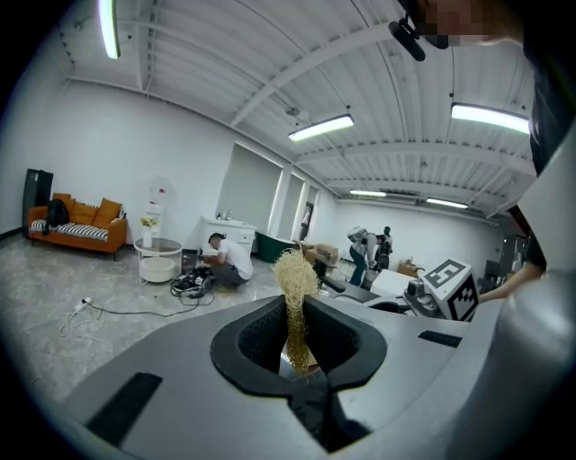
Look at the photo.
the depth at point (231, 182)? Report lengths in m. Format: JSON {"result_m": 2.78}
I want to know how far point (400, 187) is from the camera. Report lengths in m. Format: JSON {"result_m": 3.21}
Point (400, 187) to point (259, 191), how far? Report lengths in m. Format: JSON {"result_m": 3.88}
